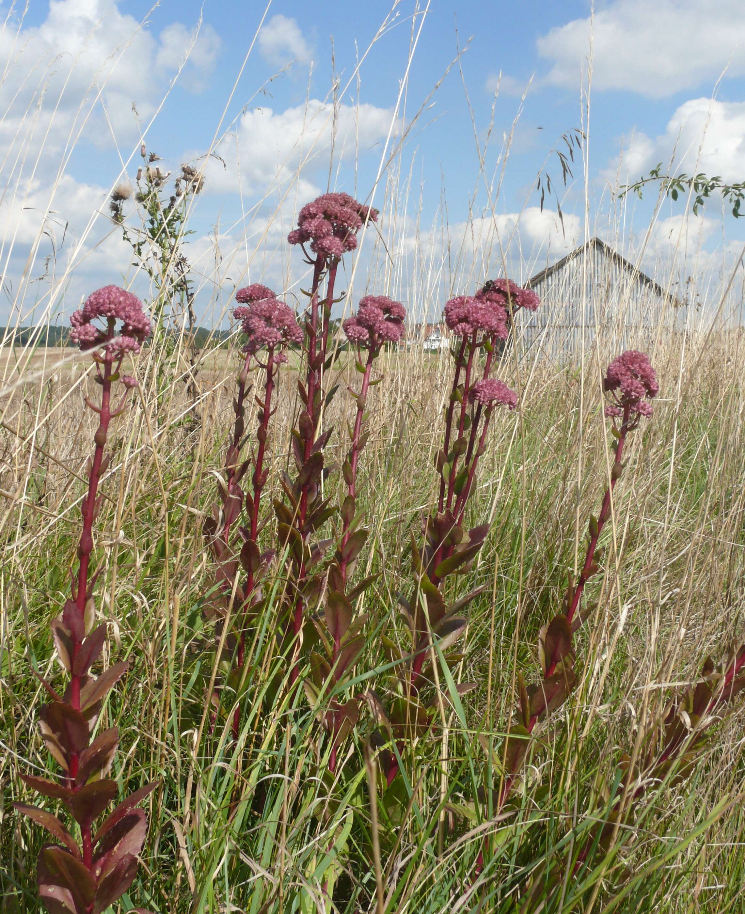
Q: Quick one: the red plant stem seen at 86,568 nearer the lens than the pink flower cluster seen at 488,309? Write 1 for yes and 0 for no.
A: 1
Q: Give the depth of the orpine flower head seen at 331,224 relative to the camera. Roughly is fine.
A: 31 inches.
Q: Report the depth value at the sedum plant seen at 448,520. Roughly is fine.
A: 28 inches.
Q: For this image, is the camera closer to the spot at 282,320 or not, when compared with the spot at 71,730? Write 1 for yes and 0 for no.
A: 0
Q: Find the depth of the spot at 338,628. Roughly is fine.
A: 27 inches.
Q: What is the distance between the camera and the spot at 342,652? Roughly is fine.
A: 27 inches.
